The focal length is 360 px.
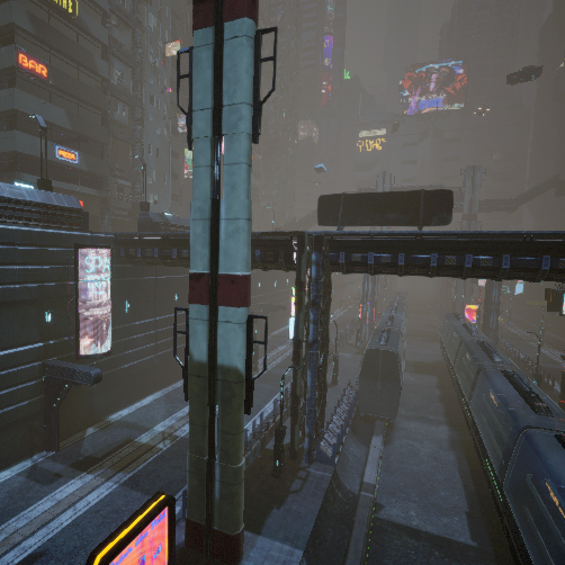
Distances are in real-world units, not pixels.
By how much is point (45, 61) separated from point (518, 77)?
4832 centimetres

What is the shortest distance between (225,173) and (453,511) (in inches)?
737

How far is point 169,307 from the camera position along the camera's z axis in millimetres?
28678

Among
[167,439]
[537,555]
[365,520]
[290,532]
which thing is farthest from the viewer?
[167,439]

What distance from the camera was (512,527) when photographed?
13.6 meters

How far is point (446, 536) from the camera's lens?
16.3m

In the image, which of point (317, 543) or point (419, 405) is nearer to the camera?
point (317, 543)

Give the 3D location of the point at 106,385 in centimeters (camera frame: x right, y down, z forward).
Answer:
(-1159, 677, 2261)

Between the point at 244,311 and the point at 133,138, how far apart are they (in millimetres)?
34373

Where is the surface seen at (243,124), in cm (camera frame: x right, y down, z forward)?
(-126, -498, 1135)

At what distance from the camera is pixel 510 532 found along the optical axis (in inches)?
542

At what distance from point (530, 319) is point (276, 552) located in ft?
252

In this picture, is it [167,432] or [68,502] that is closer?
[68,502]

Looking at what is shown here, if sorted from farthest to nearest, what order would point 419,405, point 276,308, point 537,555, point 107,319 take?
point 276,308 → point 419,405 → point 107,319 → point 537,555

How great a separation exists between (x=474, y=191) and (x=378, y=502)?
59113 millimetres

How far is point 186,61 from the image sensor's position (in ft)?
166

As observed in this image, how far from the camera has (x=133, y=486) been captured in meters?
16.1

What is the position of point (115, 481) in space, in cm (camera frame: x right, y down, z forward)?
(-798, 946, 1638)

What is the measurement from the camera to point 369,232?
54.9 feet

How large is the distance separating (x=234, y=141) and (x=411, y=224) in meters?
14.1

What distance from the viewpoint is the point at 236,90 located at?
447 inches

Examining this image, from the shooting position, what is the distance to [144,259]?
22120mm

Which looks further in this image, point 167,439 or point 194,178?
point 167,439
